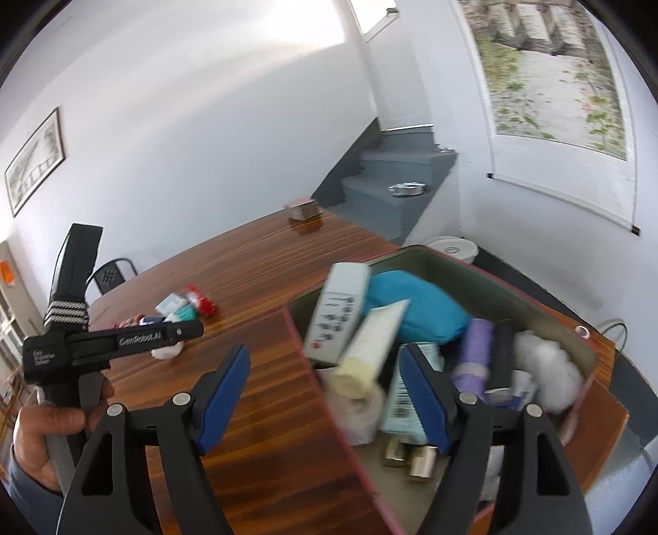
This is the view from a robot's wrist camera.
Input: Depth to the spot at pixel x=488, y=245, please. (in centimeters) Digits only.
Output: 115.5
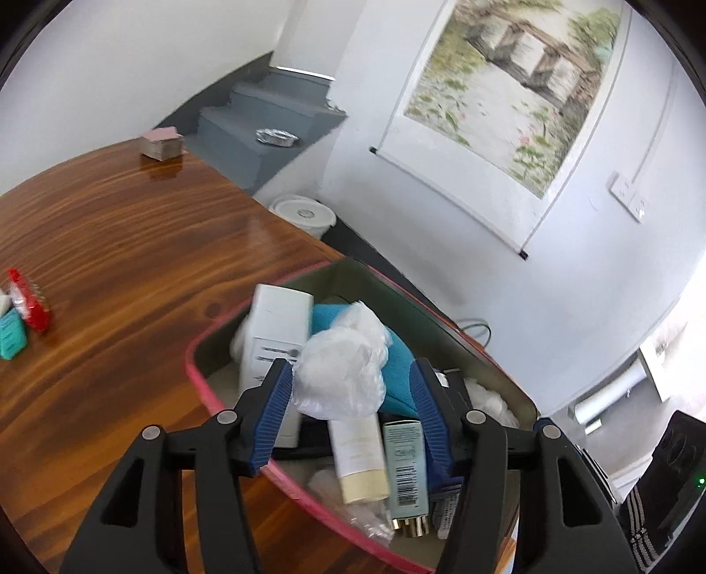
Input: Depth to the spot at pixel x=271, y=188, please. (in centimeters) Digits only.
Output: 122.6
